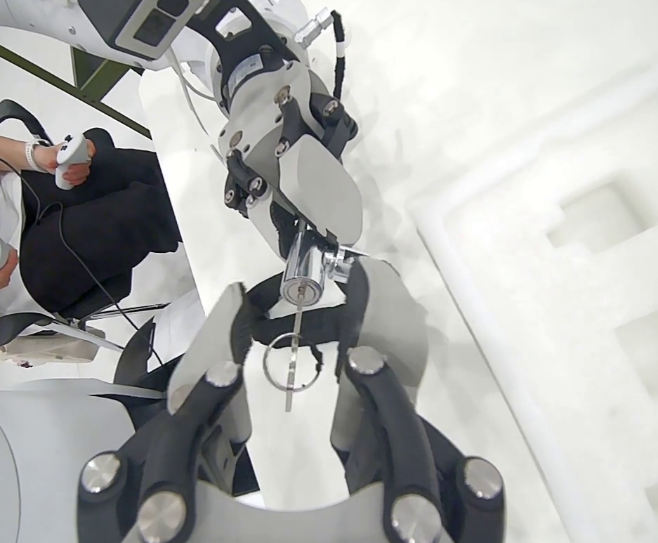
please estimate depth for the point at (628, 384)
No need to be exact. Tell me briefly.
21 cm, roughly.
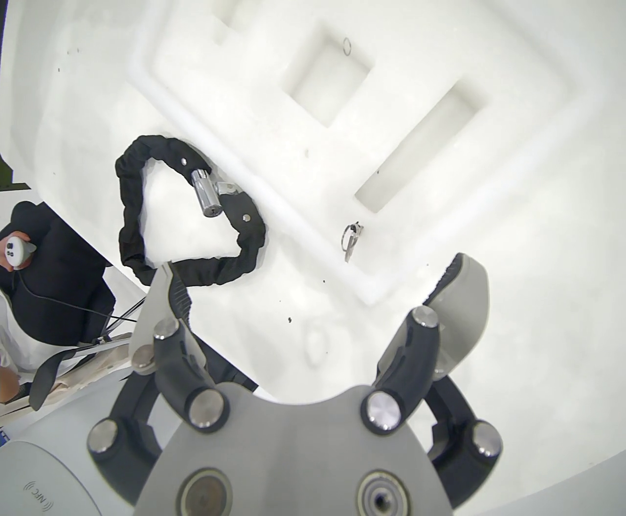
please estimate depth for the point at (392, 102)
No need to be exact. Tell me briefly.
15 cm, roughly.
